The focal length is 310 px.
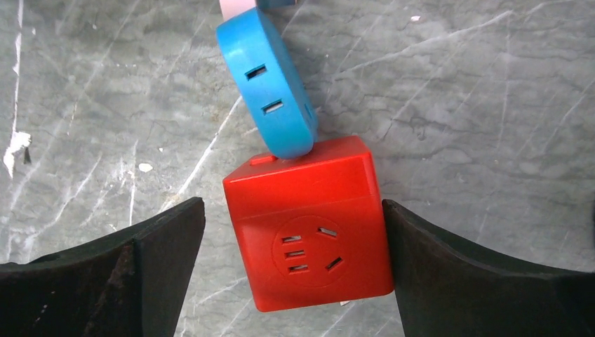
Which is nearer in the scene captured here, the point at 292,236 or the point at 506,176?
the point at 292,236

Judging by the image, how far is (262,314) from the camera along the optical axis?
19.6cm

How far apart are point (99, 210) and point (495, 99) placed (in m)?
0.24

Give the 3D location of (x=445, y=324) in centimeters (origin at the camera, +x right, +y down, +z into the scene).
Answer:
(3.8, 4.1, 8.0)

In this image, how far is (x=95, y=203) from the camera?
18.9 cm

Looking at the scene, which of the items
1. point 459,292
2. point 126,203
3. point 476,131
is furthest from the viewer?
point 126,203

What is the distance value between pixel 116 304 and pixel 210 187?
0.339 ft

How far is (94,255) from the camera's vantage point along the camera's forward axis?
0.08 metres

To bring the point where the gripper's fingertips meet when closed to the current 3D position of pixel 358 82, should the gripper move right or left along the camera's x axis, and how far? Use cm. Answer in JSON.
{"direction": "right", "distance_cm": 3.5}

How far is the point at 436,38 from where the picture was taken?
0.16m

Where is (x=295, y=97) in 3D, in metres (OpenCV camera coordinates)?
(-0.003, -0.026, 0.112)

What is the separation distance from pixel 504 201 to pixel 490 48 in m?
0.08

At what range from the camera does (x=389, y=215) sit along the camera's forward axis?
0.431 feet

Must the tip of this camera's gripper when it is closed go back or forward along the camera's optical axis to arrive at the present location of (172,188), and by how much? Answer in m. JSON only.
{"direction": "forward", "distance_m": 0.034}

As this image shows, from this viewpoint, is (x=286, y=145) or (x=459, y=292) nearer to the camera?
(x=459, y=292)

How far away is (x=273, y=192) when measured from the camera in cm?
12.1

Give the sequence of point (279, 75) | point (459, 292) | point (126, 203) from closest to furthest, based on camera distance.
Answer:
point (459, 292)
point (279, 75)
point (126, 203)

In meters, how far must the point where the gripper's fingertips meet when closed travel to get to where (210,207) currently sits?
0.06

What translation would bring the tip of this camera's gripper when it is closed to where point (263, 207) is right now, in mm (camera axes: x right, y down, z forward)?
(-10, -2, -27)

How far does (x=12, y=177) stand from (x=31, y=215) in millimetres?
27

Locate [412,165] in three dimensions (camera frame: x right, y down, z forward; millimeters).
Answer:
(61, -1, 169)

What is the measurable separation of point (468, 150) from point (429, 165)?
22mm

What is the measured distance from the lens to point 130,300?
0.09 m

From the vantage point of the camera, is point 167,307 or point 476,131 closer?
point 167,307

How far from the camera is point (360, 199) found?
118 mm

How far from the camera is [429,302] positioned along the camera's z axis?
9.0 cm

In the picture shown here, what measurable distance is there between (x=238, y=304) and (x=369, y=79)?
0.16m
